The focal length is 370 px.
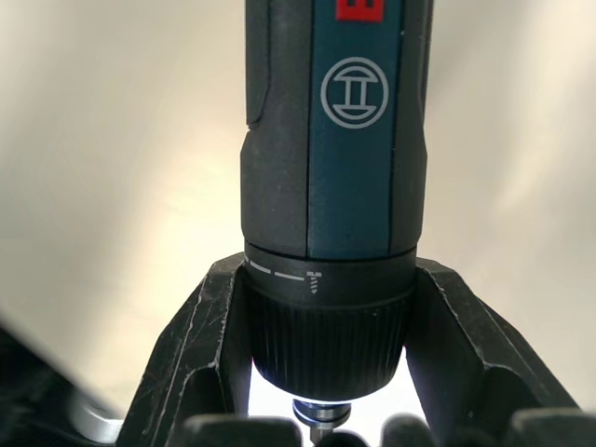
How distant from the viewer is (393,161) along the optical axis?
66 mm

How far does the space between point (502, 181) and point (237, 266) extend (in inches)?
3.17

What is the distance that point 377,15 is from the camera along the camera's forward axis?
0.199ft

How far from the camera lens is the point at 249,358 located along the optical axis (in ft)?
0.27

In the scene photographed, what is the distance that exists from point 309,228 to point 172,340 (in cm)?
3.1

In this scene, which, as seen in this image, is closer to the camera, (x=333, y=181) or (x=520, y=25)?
(x=333, y=181)

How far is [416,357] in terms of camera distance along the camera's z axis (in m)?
0.08

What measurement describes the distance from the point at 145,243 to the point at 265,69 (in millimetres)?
117

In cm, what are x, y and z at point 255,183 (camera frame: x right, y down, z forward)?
(-0.9, -0.7, 7.2)

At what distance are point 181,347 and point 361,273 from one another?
35 mm

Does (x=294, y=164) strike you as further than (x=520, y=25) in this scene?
No

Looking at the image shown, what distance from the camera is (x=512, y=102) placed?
10.6cm

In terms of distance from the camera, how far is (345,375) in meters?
0.08

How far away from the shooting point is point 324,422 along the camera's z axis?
8.6 cm

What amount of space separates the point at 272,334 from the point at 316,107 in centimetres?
4.7

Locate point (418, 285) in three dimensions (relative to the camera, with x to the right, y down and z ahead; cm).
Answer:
(2.6, 1.4, 8.1)

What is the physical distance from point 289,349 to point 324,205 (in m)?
0.03

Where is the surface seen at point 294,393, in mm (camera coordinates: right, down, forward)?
(-1, 39, 82)

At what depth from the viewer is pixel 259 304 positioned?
0.08 metres

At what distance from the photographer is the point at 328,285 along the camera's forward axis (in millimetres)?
69

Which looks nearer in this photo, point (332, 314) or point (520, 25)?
point (332, 314)
